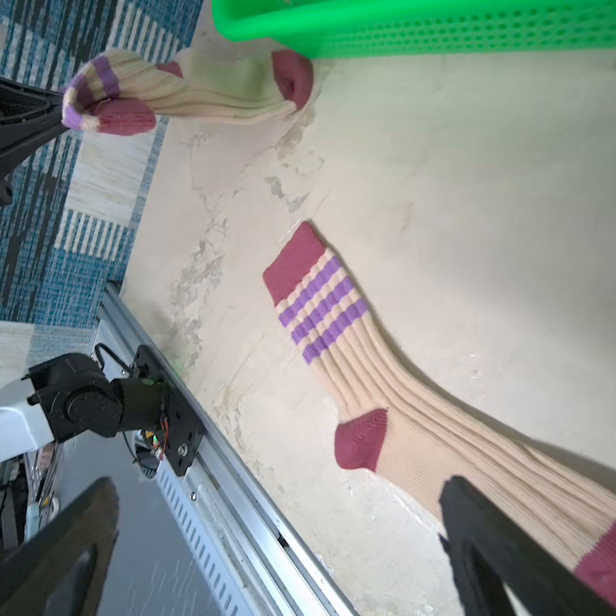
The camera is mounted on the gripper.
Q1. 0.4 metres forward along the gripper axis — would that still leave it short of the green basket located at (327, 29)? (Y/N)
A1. N

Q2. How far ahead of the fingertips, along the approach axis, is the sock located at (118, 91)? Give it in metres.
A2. Looks like 0.221 metres.

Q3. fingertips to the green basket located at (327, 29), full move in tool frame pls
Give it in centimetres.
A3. Move 3.0 centimetres to the right, 13.9 centimetres up and 22.4 centimetres forward.

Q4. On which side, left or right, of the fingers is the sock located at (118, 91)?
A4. Left for the sock located at (118, 91).

